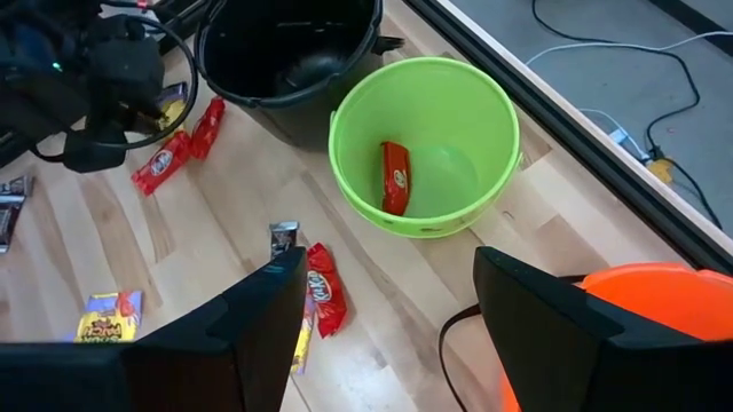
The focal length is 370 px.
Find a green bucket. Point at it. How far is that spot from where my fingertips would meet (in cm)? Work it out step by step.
Where the fingertips would meet: pixel (401, 268), depth ≈ 10.9 cm
Green bucket: pixel (428, 103), depth ≈ 35.6 cm
Forward = object depth - fingertip depth = 35.6 - 10.9 = 24.7 cm
Right of the fingertips ≈ 5.0 cm
Down from the fingertips ≈ -11.5 cm
Total distance = √(forward² + right² + down²) = √(24.7² + 5.0² + (-11.5)²) = 27.7 cm
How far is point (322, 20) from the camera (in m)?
0.434
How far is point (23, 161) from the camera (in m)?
0.529
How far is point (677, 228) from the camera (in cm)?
32.8
